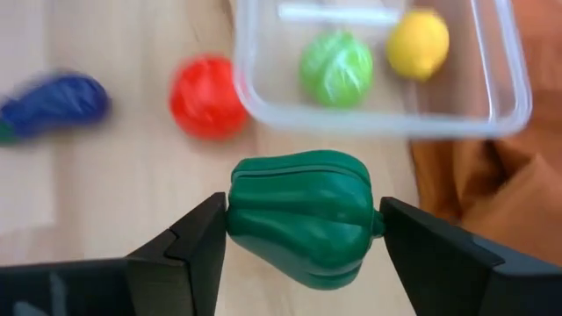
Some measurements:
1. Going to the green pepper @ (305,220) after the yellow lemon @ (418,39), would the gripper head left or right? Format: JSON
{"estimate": "left"}
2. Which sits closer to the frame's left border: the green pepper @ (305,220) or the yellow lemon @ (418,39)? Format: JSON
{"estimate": "the green pepper"}
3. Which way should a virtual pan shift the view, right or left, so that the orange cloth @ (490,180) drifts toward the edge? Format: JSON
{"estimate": "left"}
